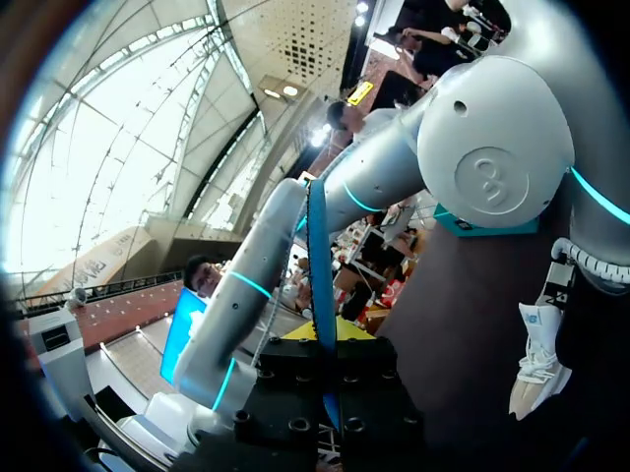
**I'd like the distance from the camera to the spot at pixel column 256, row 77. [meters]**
~4.232 meters

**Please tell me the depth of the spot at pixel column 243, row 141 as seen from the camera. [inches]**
~206.2 inches

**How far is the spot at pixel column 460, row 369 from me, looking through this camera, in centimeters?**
~35.4 centimeters

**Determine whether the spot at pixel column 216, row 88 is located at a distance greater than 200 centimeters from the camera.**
yes

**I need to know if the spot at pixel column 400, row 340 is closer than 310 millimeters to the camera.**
no

